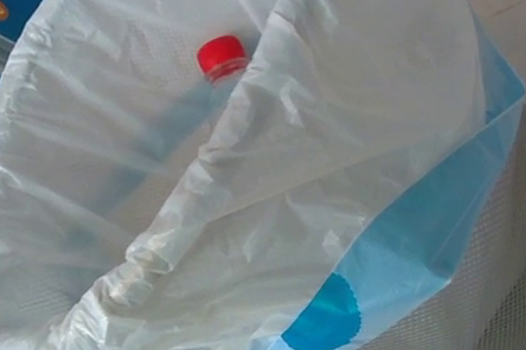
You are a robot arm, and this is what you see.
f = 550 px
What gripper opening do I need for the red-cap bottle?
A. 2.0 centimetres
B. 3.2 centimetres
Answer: B.
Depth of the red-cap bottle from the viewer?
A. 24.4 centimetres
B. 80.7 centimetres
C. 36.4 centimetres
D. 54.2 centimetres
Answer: C.
